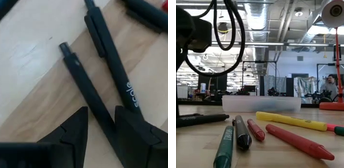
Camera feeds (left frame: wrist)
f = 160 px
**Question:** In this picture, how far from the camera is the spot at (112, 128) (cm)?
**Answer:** It's about 10.7cm away.

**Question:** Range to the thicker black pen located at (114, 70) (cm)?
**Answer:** It's 10.7cm away.

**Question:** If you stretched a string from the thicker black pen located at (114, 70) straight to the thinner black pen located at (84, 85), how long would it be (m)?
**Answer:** About 0.022m, straight-line.

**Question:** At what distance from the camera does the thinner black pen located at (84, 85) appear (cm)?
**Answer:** I'd estimate 10.6cm.

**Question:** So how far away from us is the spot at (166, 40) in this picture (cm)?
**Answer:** 11.6cm or so.

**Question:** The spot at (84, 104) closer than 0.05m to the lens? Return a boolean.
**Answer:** False

